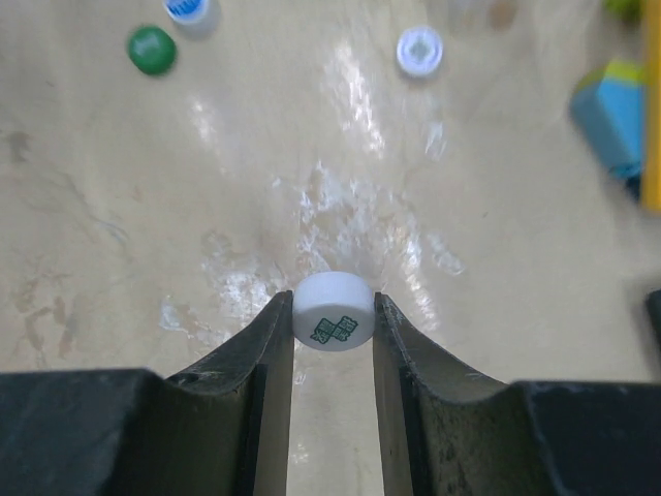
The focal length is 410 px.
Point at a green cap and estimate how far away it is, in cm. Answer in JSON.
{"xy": [150, 47], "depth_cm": 26.0}
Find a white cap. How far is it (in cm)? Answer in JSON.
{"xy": [334, 302], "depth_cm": 12.6}
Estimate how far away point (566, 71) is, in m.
0.257
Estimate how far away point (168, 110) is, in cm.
27.3
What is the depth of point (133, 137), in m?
0.274
